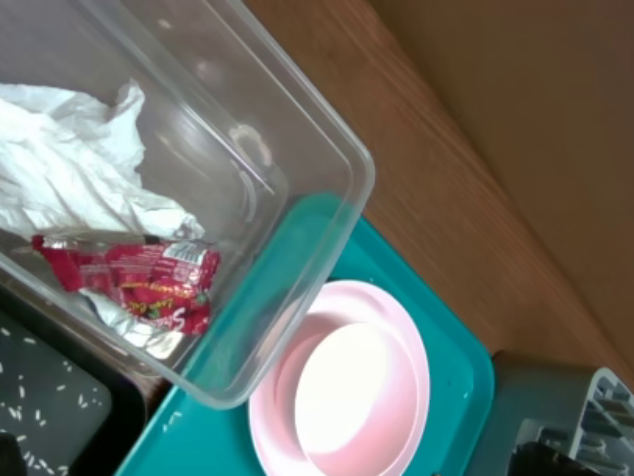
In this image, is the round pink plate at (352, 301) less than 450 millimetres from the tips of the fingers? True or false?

True

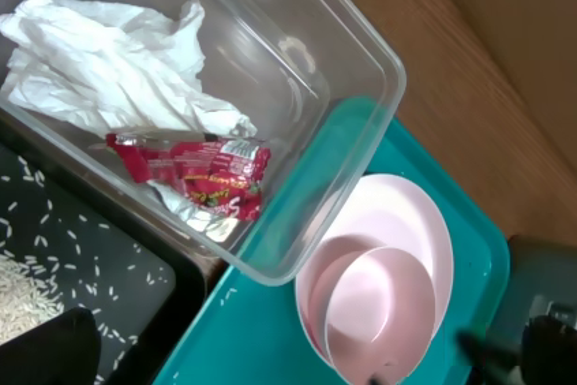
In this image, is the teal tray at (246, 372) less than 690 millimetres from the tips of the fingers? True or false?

True

